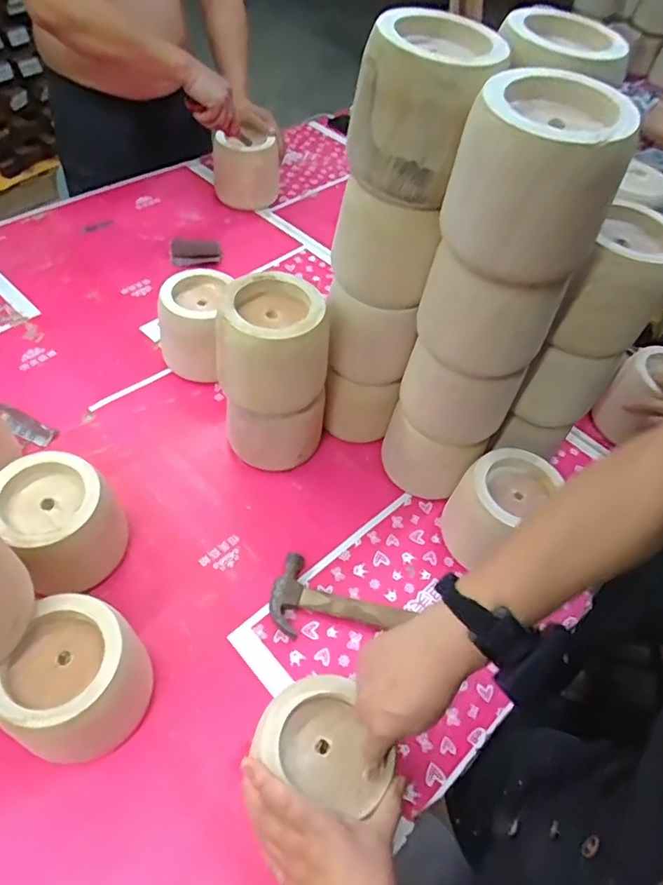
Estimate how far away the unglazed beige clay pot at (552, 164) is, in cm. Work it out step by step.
Edges: (576, 73), (493, 280)
Actual size ≈ 18.7 cm
Size in the image = √((576 − 493)² + (280 − 73)²) = 223 px
Focal length ≈ 560 px
Distance = focal length × actual size ÷ size in the image = 560 × 18.7 ÷ 223 = 47.0 cm
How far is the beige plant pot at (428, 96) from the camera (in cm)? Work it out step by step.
Edges: (456, 15), (370, 193)
Actual size ≈ 18.8 cm
Size in the image = √((456 − 370)² + (193 − 15)²) = 198 px
Distance = focal length × actual size ÷ size in the image = 560 × 18.8 ÷ 198 = 53.2 cm
